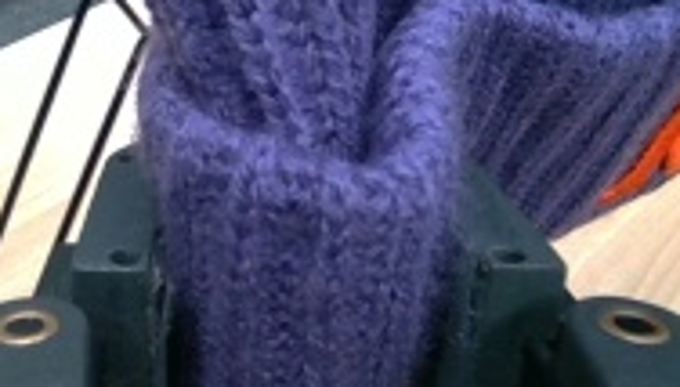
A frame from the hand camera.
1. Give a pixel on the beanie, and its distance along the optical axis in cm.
[305, 320], 7.3 centimetres
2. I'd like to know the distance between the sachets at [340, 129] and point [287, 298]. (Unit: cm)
Sachets not found
